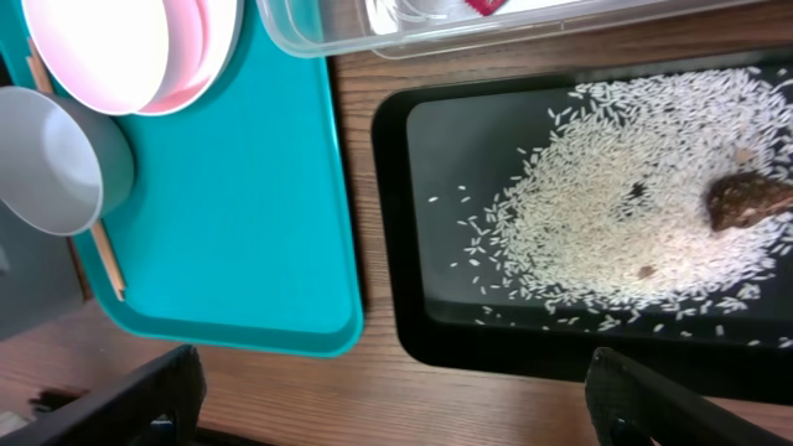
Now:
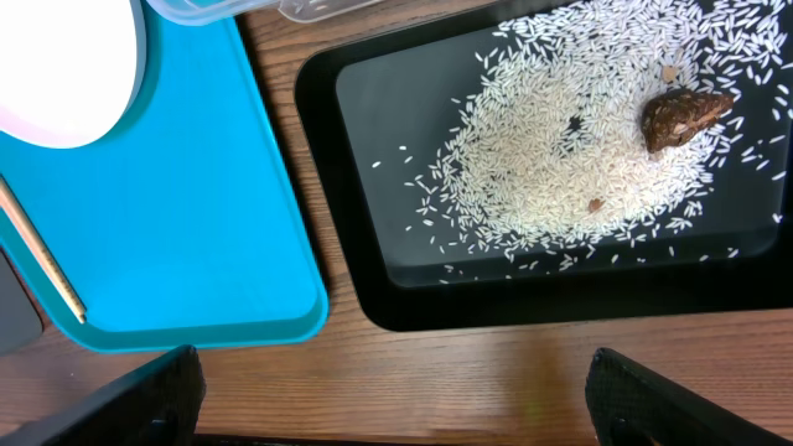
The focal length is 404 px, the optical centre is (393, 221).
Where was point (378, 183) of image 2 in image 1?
[431, 218]
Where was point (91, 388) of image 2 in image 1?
[115, 366]
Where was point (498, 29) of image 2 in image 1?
[575, 90]
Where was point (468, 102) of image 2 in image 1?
[534, 154]
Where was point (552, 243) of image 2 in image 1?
[595, 302]
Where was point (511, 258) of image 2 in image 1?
[551, 310]
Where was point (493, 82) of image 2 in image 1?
[562, 139]
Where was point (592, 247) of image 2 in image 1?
[637, 312]
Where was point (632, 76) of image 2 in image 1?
[703, 153]
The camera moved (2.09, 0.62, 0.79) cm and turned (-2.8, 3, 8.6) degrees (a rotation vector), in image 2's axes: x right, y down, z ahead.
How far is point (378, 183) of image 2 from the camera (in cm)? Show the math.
In image 1: (431, 218)
Lens distortion: small
Corrected for the turn = (431, 218) rotated by (2.8, -3, -8.6) degrees = (408, 194)
Disparity in x = 408 - 378 = 30 px
Pixels from centre = 408 - 393 = 15 px
Depth = (focal length * move right - pixels from centre * move ahead) / disparity = (404 * 2.09 - 15 * 0.79) / 30 = (844.36 - 11.85) / 30 = 832.51 / 30 = 27.8 cm
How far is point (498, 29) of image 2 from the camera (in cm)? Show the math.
In image 1: (575, 90)
Lens distortion: small
Corrected for the turn = (575, 90) rotated by (2.8, -3, -8.6) degrees = (530, 47)
Disparity in x = 530 - 498 = 32 px
Pixels from centre = 530 - 393 = 137 px
Depth = (focal length * move right - pixels from centre * move ahead) / disparity = (404 * 2.09 - 137 * 0.79) / 32 = (844.36 - 108.23) / 32 = 736.13 / 32 = 23.0 cm
